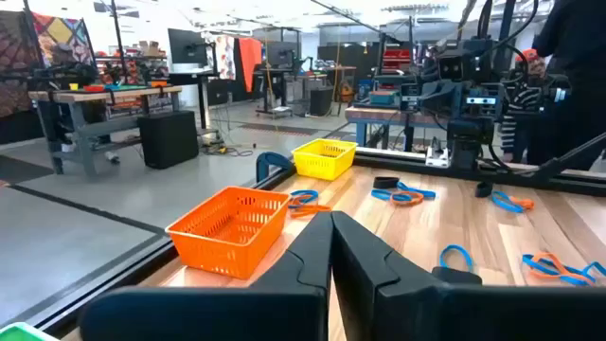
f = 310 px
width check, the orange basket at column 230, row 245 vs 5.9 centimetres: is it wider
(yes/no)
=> yes
